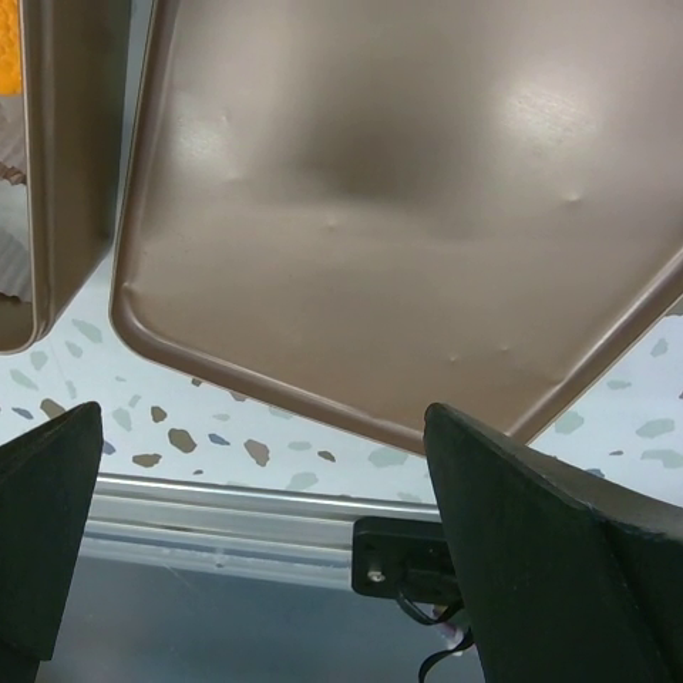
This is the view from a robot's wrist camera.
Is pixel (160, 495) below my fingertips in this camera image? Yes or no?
yes

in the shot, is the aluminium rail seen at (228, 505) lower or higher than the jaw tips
lower

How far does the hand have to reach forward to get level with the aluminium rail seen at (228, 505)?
6 centimetres

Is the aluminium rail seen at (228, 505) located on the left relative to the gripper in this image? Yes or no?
yes

